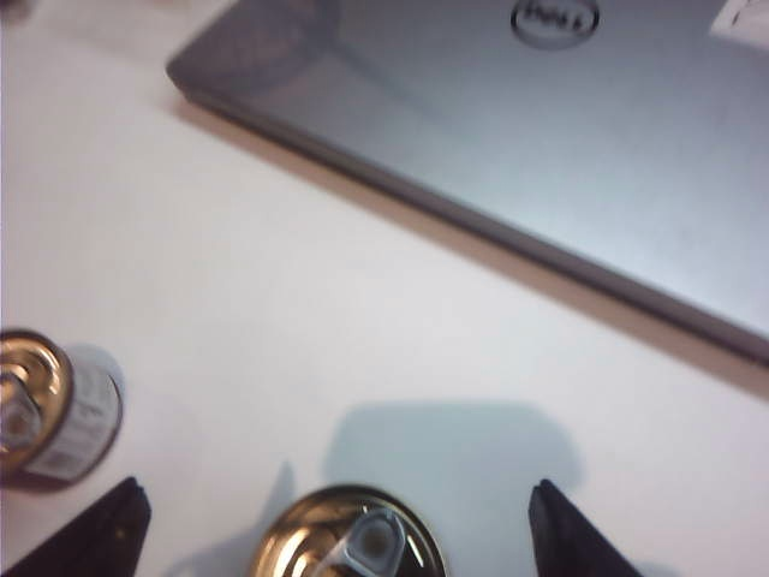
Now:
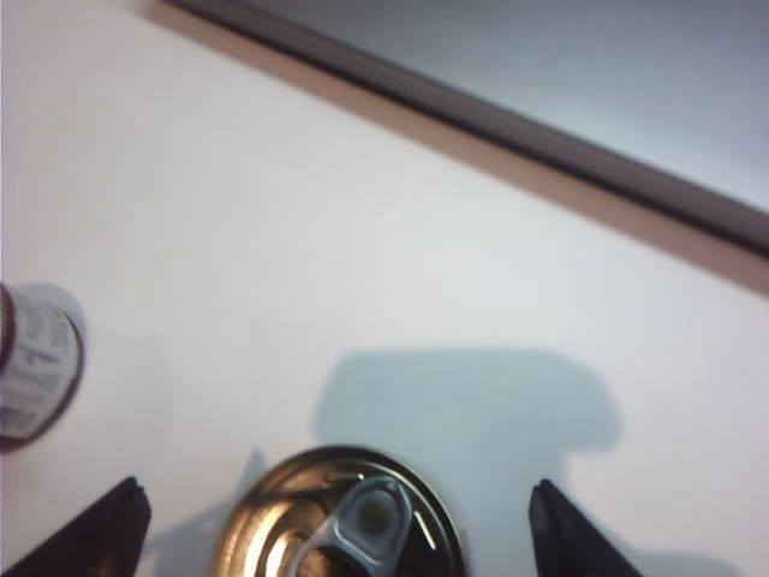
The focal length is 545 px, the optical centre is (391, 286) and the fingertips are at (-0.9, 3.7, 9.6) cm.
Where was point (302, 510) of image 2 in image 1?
[319, 536]
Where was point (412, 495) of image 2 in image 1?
[405, 524]
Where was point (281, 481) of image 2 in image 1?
[300, 513]
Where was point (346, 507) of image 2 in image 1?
[353, 534]
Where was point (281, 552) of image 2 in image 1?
[301, 570]
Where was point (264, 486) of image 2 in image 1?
[287, 517]
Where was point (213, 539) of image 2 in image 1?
[245, 559]
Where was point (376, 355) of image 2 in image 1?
[376, 408]
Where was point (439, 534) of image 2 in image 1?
[426, 555]
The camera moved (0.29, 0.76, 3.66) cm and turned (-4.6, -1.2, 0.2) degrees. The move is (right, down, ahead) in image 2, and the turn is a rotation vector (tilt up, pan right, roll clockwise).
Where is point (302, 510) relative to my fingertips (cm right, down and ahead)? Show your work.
In image 1: (319, 536)
Lens distortion: small
Without the rotation = (319, 536) rotated by (4.6, 1.2, -0.2) degrees = (333, 484)
Shift in x = 333 - 302 = 31 px
Pixels from centre = 333 - 391 = -58 px
Depth = (focal length * move right - pixels from centre * move ahead) / shift = (545 * 0.29 - (-58) * 3.66) / 31 = (158.05 - (-212.28)) / 31 = 370.33 / 31 = 11.9 cm
Right of the camera = (x - centre x) * depth / focal length = (302 - 391) * 11.9 / 545 = -1.9 cm
Down from the camera = (y - centre y) * depth / focal length = (510 - 286) * 11.9 / 545 = 4.9 cm
Offset = (right, down, depth) - fingertips = (-1.9, 4.9, 11.9) - (-0.9, 3.7, 9.6) = (-1.0, 1.2, 2.3) cm
Between the fingers? no
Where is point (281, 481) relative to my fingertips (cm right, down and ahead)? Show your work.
In image 1: (300, 513)
Lens distortion: small
Without the rotation = (300, 513) rotated by (4.6, 1.2, -0.2) degrees = (315, 463)
Shift in x = 315 - 281 = 34 px
Pixels from centre = 315 - 391 = -76 px
Depth = (focal length * move right - pixels from centre * move ahead) / shift = (545 * 0.29 - (-76) * 3.66) / 34 = (158.05 - (-278.16)) / 34 = 436.21 / 34 = 12.8 cm
Right of the camera = (x - centre x) * depth / focal length = (281 - 391) * 12.8 / 545 = -2.6 cm
Down from the camera = (y - centre y) * depth / focal length = (481 - 286) * 12.8 / 545 = 4.6 cm
Offset = (right, down, depth) - fingertips = (-2.6, 4.6, 12.8) - (-0.9, 3.7, 9.6) = (-1.7, 0.9, 3.2) cm
Between the fingers? no
